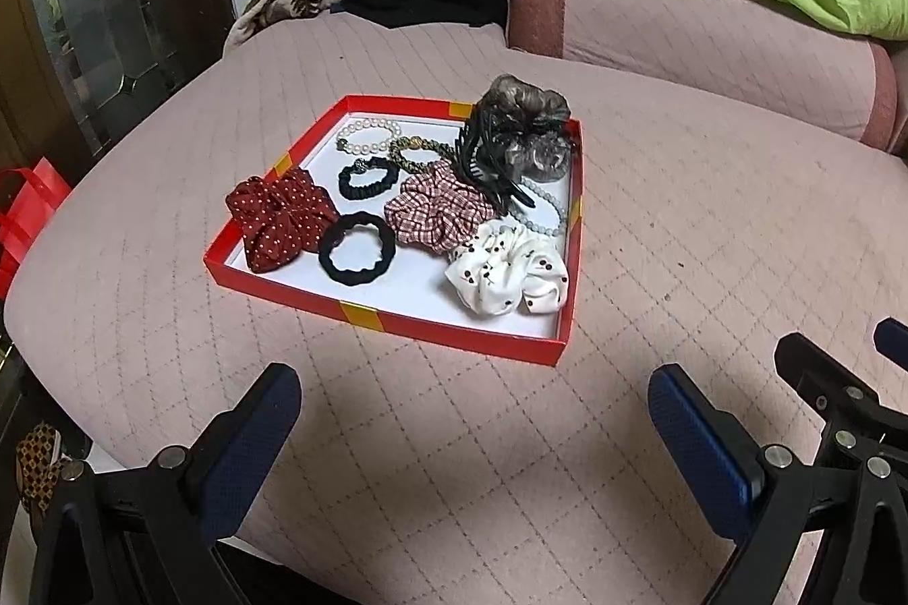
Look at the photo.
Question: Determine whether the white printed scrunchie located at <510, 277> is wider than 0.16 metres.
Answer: No

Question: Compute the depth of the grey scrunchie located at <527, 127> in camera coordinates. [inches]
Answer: Around 14.6 inches

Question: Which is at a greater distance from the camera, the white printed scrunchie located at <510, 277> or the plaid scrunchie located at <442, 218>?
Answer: The plaid scrunchie

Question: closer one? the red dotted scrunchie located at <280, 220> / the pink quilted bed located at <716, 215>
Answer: The red dotted scrunchie

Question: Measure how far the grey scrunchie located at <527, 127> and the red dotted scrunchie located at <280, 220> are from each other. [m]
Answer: Around 0.230 metres

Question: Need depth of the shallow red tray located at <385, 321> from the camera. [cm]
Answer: Around 25.1 centimetres

